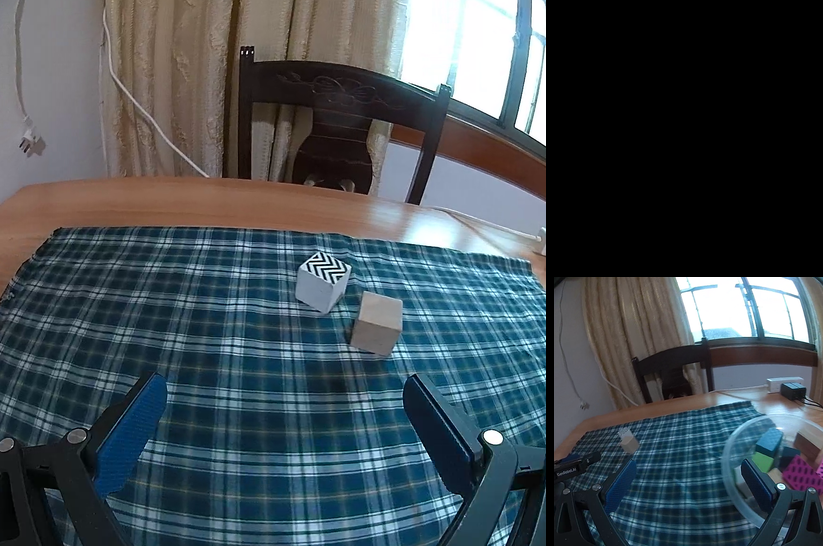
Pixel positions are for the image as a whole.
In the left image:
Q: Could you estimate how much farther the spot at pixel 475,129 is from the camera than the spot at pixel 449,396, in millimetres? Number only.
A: 420
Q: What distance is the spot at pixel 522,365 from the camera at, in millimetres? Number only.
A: 180
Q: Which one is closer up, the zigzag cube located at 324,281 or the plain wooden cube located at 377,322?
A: plain wooden cube
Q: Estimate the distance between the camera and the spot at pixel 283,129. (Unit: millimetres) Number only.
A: 561
